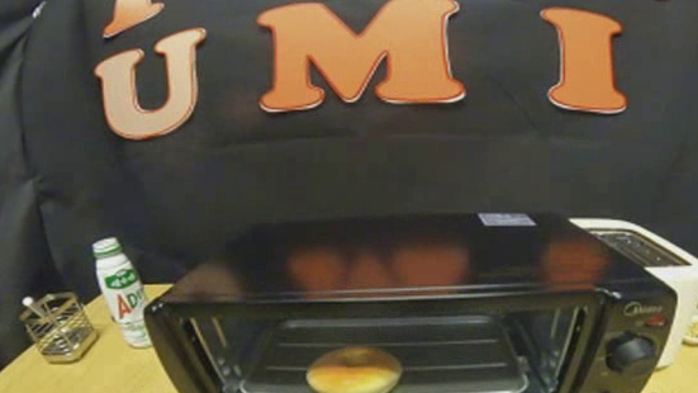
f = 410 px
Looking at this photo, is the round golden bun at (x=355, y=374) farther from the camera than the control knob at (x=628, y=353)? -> yes
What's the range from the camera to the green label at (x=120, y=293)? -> approximately 20.9in
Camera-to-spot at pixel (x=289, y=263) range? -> approximately 12.9in
